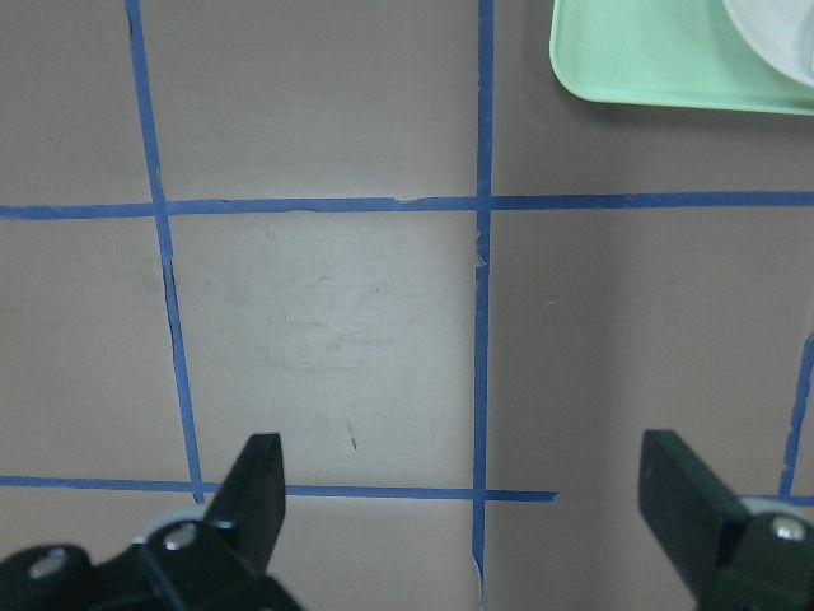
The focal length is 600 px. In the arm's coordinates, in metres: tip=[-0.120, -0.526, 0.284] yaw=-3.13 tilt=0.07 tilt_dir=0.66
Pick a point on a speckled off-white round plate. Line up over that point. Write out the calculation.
Speckled off-white round plate: pixel (776, 26)
Going straight down, the gripper lands at: (464, 260)
Offset right in the picture ~ 0.198 m
Offset up in the picture ~ 0.152 m
Picture right, in the arm's axes = (cos(yaw), sin(yaw)) = (cos(-3.13), sin(-3.13)) = (-1.000, -0.012)
Picture up, in the arm's axes = (-sin(yaw), cos(yaw)) = (0.012, -1.000)
Move = offset right * picture right + offset up * picture up = 0.198 * (-1.000, -0.012) + 0.152 * (0.012, -1.000) = (-0.196, -0.154) m
Target = tip + move = (-0.120, -0.526) + (-0.196, -0.154) = (-0.316, -0.680) m
Distance to move = sqrt((-0.196)**2 + (-0.154)**2) = 0.249 m
Lined up already (within 0.02 m)? 0.249 >= 0.02, so no
